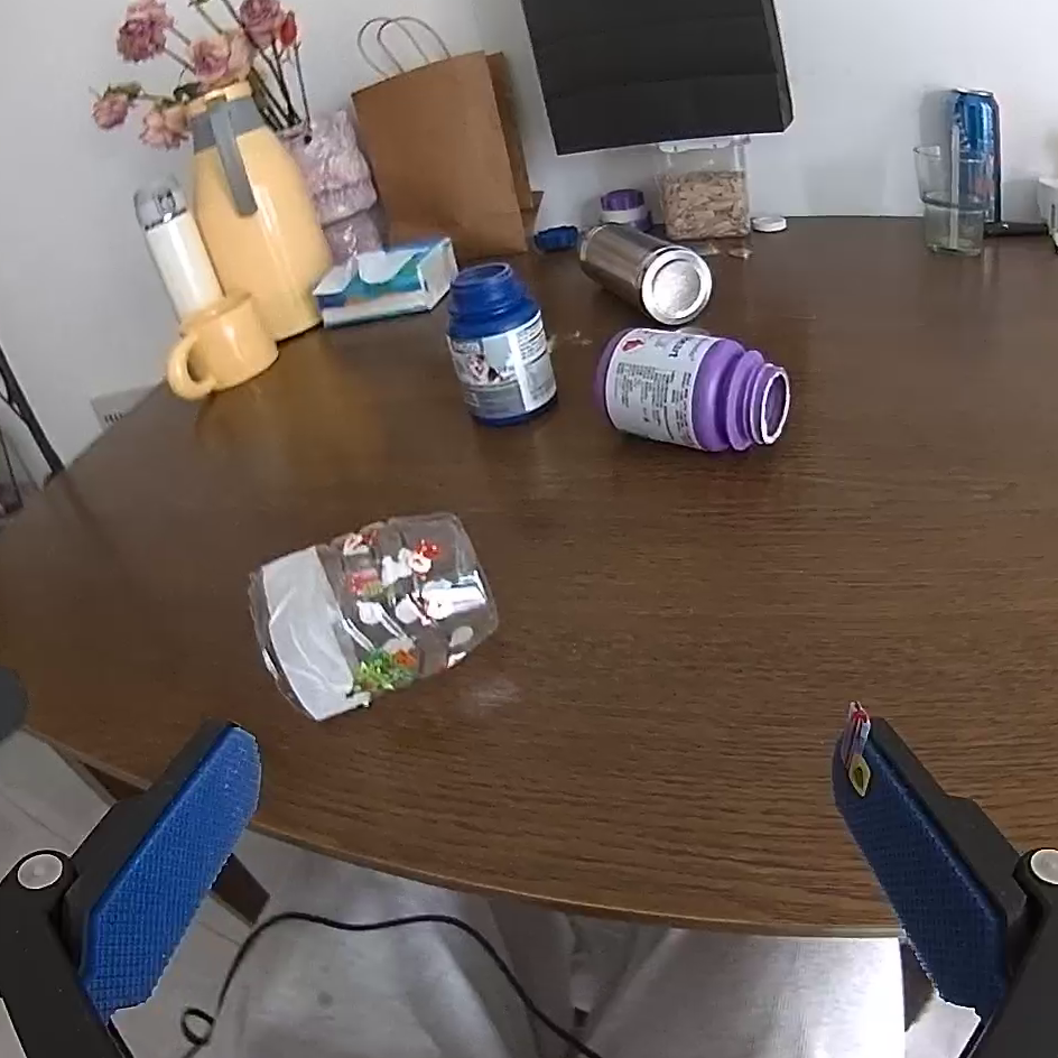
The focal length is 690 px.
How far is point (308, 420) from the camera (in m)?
0.54
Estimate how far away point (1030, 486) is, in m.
0.30
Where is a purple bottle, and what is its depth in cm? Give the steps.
Position in the image: (684, 388)
Edge pixels: (596, 370), (788, 409)
Size in pixels = √((788 − 596)² + (409 − 370)²) = 196 px
True size ≈ 10.8 cm
Depth = focal length × true size ÷ size in pixels = 690 × 10.8 ÷ 196 = 38.0 cm
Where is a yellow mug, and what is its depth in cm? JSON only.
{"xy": [223, 347], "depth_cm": 63.0}
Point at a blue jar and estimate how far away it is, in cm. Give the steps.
Position in the image: (498, 327)
Edge pixels: (478, 265), (517, 420)
Size in pixels = √((517 − 478)² + (420 − 265)²) = 160 px
True size ≈ 10.4 cm
Depth = focal length × true size ÷ size in pixels = 690 × 10.4 ÷ 160 = 44.9 cm
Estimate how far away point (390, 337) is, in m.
0.65
